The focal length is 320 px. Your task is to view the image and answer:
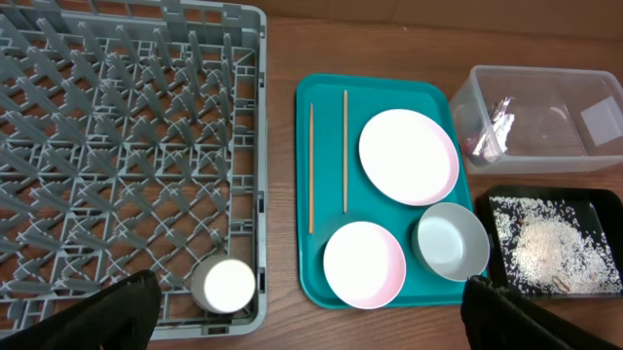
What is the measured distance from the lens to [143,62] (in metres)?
0.541

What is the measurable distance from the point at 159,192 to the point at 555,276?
0.663 meters

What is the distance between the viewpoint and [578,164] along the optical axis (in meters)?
0.566

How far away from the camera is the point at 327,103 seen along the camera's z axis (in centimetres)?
58.6

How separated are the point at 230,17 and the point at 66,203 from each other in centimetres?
37.6

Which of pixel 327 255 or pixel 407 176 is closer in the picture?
pixel 327 255

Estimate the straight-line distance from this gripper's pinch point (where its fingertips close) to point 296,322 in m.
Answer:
0.392

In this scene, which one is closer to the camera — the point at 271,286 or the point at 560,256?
the point at 271,286

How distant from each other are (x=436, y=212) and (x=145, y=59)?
0.556 metres

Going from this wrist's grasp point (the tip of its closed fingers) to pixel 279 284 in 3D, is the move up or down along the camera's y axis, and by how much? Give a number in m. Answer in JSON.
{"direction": "down", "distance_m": 0.125}

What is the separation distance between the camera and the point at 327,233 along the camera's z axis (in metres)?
0.496

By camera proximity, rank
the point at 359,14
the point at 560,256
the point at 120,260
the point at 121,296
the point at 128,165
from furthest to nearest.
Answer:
the point at 359,14, the point at 560,256, the point at 128,165, the point at 120,260, the point at 121,296

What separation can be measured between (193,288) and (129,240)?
0.406 feet

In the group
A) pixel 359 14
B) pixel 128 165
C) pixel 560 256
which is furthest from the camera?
pixel 359 14

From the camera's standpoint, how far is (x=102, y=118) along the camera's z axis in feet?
1.461

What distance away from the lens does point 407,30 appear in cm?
69.9

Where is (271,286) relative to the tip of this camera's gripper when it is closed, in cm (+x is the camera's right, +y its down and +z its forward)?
(-5.9, 12.6, 36.2)

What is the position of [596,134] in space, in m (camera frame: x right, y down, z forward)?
(0.571, -0.083, 0.630)

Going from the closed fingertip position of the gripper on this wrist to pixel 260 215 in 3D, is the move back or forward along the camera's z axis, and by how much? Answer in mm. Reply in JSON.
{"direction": "forward", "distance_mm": 295}

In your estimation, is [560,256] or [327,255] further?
[560,256]

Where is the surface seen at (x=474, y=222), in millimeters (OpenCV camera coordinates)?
(261, 75, 507)

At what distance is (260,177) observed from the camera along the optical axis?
16.07 inches

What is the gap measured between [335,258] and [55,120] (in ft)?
1.436

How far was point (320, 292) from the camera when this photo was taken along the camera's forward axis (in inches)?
18.19

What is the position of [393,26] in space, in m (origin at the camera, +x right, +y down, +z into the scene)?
(0.179, -0.330, 0.695)

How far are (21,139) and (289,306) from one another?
1.501 feet

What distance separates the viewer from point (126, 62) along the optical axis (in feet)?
1.746
